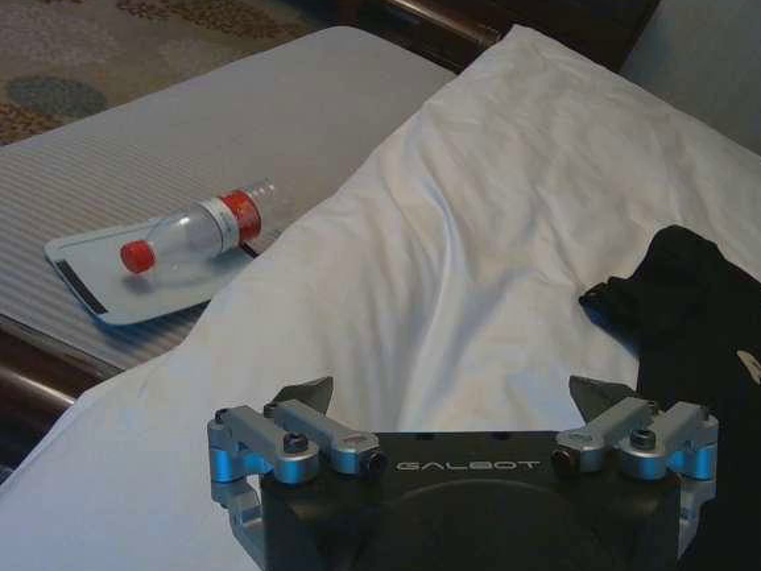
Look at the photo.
Could you work out the distance between the tray at (94,292) and the red-capped bottle at (198,230)?
a: 18.4 centimeters
b: 11.7 centimeters
c: 28.9 centimeters
Answer: b
What's the span of the red-capped bottle at (198,230) along its longest direction?
a: 19.8 centimeters
b: 34.8 centimeters
c: 11.2 centimeters
d: 6.4 centimeters
Answer: a
Tell me the distance from the viewpoint to the tray at (94,292).
a: 109.0 centimeters
b: 50.6 centimeters
c: 10.9 centimeters
d: 23.5 centimeters
Answer: b
Tell me the distance from the viewpoint to the red-capped bottle at (198,230).
a: 29.4 centimeters
b: 15.2 centimeters
c: 56.7 centimeters
d: 7.9 centimeters
Answer: c
